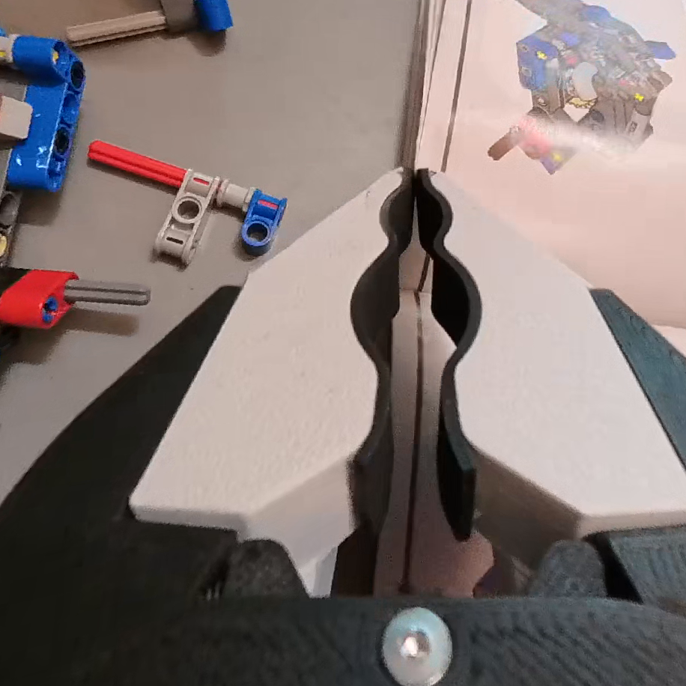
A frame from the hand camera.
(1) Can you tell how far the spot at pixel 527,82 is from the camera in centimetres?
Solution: 15.0 cm
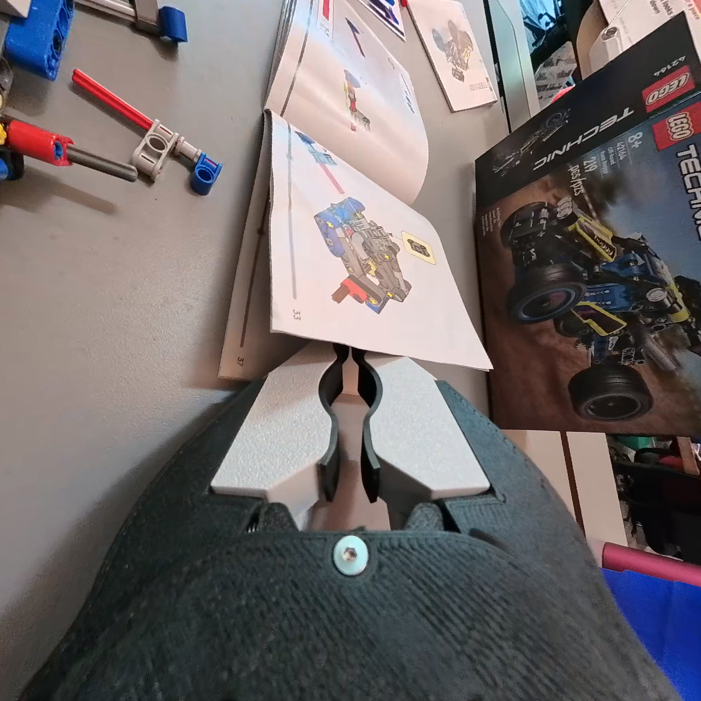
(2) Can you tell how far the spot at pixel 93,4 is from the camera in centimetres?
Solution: 10.4 cm
